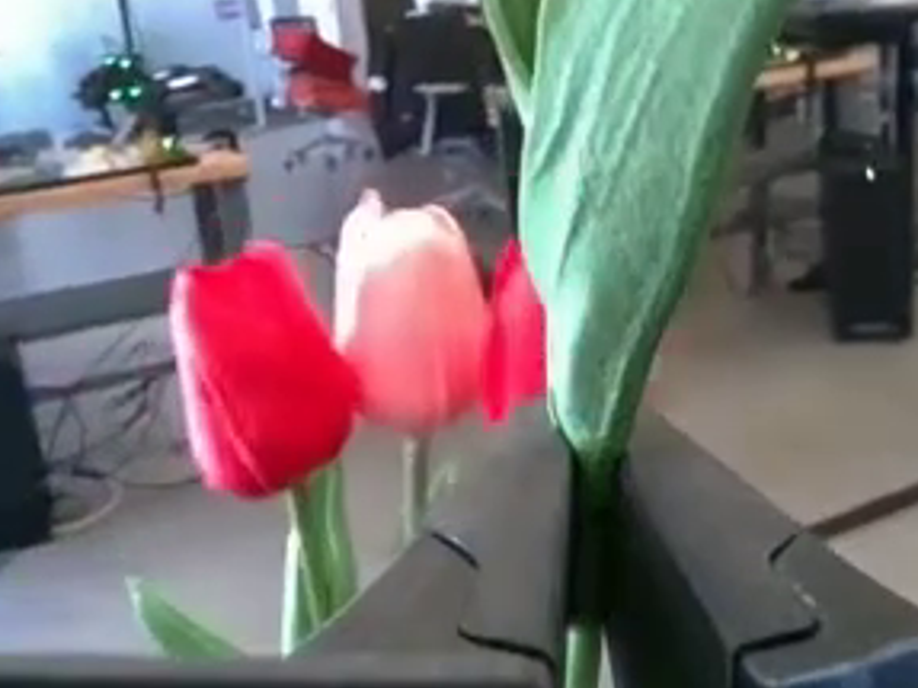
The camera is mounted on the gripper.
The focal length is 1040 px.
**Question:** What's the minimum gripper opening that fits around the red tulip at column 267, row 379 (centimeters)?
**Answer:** about 2.9 centimeters

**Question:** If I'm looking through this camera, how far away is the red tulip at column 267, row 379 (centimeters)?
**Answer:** about 19.1 centimeters

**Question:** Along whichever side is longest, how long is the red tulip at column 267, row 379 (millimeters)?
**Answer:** about 44 millimeters

